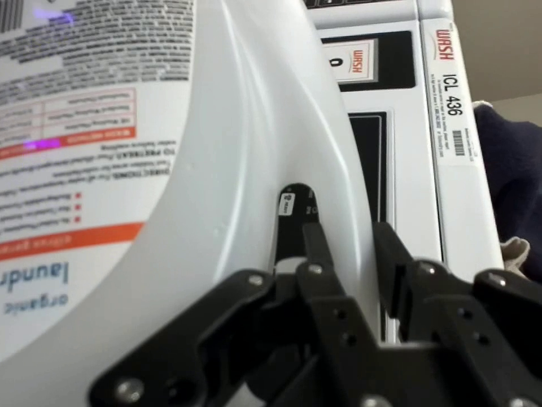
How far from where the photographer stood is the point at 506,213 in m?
0.399

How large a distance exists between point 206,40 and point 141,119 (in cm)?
4.7

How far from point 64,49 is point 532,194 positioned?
1.302 feet

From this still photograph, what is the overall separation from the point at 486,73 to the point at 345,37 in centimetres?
125.4

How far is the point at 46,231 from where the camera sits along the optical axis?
15.0 cm

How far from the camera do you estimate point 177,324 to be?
100mm

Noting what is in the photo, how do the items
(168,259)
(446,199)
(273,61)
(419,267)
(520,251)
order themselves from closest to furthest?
(419,267) < (168,259) < (273,61) < (446,199) < (520,251)

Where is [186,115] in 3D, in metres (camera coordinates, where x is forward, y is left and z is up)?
(0.167, 0.034, 0.035)

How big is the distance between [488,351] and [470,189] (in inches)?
10.37

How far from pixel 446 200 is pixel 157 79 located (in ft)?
0.781

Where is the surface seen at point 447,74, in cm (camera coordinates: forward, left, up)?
(41.3, -17.6, 12.9)

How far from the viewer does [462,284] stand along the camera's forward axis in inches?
4.94

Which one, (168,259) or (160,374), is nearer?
(160,374)

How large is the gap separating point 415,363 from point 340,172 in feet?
0.315

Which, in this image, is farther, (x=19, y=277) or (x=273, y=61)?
(x=273, y=61)

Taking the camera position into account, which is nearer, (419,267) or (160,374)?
(160,374)

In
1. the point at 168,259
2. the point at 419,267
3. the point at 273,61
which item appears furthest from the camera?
the point at 273,61

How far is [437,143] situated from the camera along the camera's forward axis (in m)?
0.356

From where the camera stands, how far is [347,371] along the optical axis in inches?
3.03

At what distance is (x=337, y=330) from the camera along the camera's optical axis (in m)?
0.092

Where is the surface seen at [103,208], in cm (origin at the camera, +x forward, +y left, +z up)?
(15.2, 6.2, -0.2)

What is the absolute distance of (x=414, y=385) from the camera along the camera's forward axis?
3.31 inches

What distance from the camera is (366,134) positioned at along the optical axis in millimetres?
379
